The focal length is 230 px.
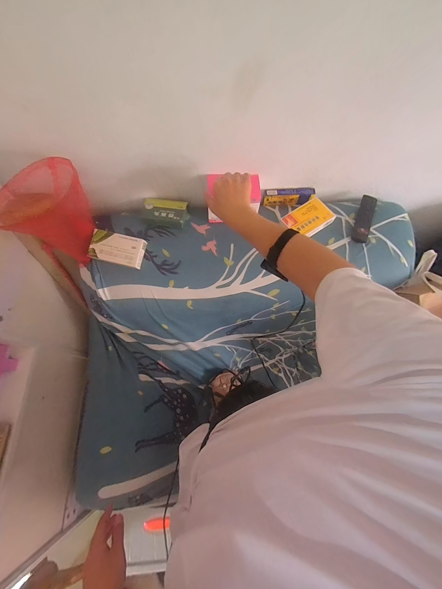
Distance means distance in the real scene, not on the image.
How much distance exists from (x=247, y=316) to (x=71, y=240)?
55.4 cm

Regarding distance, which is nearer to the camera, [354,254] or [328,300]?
[328,300]

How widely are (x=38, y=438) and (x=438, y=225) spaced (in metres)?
1.47

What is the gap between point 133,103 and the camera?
0.54 meters

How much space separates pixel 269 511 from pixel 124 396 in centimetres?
74.2

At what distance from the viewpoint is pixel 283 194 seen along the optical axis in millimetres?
654

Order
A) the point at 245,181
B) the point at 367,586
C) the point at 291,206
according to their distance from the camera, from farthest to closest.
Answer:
the point at 291,206 > the point at 245,181 > the point at 367,586

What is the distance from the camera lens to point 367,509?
171mm

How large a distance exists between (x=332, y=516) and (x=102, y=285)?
668 millimetres

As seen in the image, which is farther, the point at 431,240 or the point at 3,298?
the point at 431,240

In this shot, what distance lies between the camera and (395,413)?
20.3 cm

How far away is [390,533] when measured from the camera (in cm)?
15.5

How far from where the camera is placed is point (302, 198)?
66.7 cm

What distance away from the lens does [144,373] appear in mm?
841

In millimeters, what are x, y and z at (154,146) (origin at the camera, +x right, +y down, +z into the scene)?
(-170, -378, 596)

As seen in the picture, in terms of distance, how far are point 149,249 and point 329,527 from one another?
2.065 ft

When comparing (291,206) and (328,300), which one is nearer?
(328,300)

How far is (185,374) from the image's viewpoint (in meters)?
0.90

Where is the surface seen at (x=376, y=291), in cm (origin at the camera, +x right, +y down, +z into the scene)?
(20.7, -0.4, 30.9)

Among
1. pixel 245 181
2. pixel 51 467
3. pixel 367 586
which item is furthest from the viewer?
pixel 51 467

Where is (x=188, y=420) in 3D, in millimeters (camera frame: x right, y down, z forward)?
(-121, 473, 871)

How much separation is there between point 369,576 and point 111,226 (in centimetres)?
75.9

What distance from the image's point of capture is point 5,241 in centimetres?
61.7
